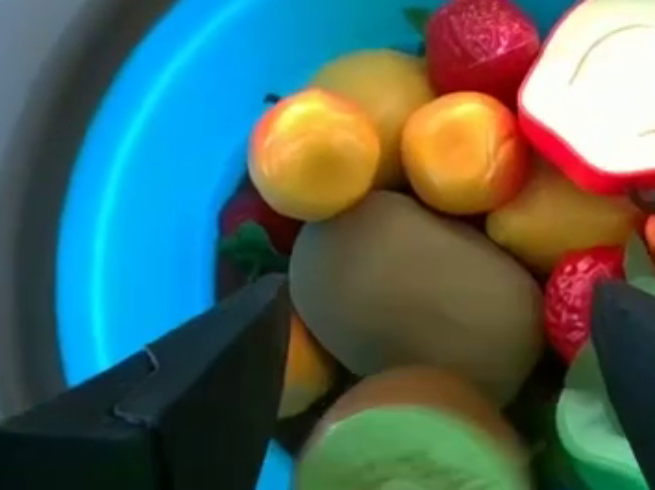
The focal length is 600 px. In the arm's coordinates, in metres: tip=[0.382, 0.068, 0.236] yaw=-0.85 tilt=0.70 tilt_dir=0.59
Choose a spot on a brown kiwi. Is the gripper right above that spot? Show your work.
Brown kiwi: pixel (419, 287)
Where the gripper would land: (410, 337)
Offset right in the picture: about 0.001 m
Offset up in the picture: about 0.011 m
Picture right, in the arm's axes = (cos(yaw), sin(yaw)) = (cos(-0.85), sin(-0.85)) = (0.660, -0.751)
Picture up, in the arm's axes = (-sin(yaw), cos(yaw)) = (0.751, 0.660)
Move = offset right * picture right + offset up * picture up = 0.001 * (0.660, -0.751) + 0.011 * (0.751, 0.660) = (0.009, 0.007) m
Goal = tip + move = (0.382, 0.068) + (0.009, 0.007) = (0.391, 0.075) m
Distance to move = sqrt(0.009^2 + 0.007^2) = 0.011 m
Lined up (within 0.02 m)? 0.011 < 0.02, so yes
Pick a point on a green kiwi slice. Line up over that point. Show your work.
Green kiwi slice: pixel (409, 453)
Where the gripper would land: (410, 337)
Offset right in the picture: about -0.003 m
Offset up in the picture: about -0.025 m
Picture right, in the arm's axes = (cos(yaw), sin(yaw)) = (cos(-0.85), sin(-0.85)) = (0.660, -0.751)
Picture up, in the arm's axes = (-sin(yaw), cos(yaw)) = (0.751, 0.660)
Move = offset right * picture right + offset up * picture up = -0.003 * (0.660, -0.751) + (-0.025) * (0.751, 0.660) = (-0.021, -0.014) m
Goal = tip + move = (0.382, 0.068) + (-0.021, -0.014) = (0.361, 0.054) m
Distance to move = sqrt((-0.021)^2 + (-0.014)^2) = 0.025 m
Lined up already (within 0.02 m)? 0.025 >= 0.02, so no
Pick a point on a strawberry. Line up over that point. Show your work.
Strawberry: pixel (483, 39)
Where the gripper would land: (410, 337)
Offset right in the picture: about 0.017 m
Offset up in the picture: about 0.073 m
Picture right, in the arm's axes = (cos(yaw), sin(yaw)) = (cos(-0.85), sin(-0.85)) = (0.660, -0.751)
Picture up, in the arm's axes = (-sin(yaw), cos(yaw)) = (0.751, 0.660)
Move = offset right * picture right + offset up * picture up = 0.017 * (0.660, -0.751) + 0.073 * (0.751, 0.660) = (0.066, 0.035) m
Goal = tip + move = (0.382, 0.068) + (0.066, 0.035) = (0.448, 0.103) m
Distance to move = sqrt(0.066^2 + 0.035^2) = 0.075 m
Lined up already (within 0.02 m)? 0.075 >= 0.02, so no
